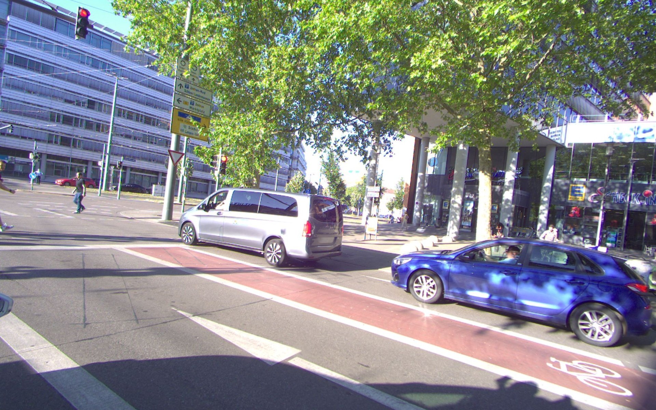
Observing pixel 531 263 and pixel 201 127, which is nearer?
pixel 531 263

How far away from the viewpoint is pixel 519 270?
5803 millimetres

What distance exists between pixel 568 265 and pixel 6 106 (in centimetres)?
6712

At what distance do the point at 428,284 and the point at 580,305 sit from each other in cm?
240

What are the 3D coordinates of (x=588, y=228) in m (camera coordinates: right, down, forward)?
(25.17, 1.34, 32.81)

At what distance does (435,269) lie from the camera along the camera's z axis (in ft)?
21.2

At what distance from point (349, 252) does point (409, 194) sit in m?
30.7

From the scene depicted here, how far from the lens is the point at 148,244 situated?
950 centimetres

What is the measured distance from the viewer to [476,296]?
6.10 meters

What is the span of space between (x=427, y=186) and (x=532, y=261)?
36698 millimetres

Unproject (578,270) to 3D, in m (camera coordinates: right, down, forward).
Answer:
(4.07, 0.88, 5.51)

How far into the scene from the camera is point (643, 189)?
100 ft

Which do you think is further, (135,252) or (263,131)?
(263,131)

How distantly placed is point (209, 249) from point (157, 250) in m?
1.50

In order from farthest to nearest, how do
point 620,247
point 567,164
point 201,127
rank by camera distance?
point 567,164 > point 620,247 > point 201,127

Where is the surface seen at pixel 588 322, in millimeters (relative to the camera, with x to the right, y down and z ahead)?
(4024, 1619, 5235)

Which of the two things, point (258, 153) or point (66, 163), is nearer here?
point (258, 153)

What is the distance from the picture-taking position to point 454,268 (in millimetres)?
6315

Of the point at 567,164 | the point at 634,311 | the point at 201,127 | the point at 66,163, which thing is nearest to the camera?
the point at 634,311

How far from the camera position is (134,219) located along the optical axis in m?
16.6

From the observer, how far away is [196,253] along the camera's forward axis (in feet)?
29.6

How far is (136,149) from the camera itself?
202 feet

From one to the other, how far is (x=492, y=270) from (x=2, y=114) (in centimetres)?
6598
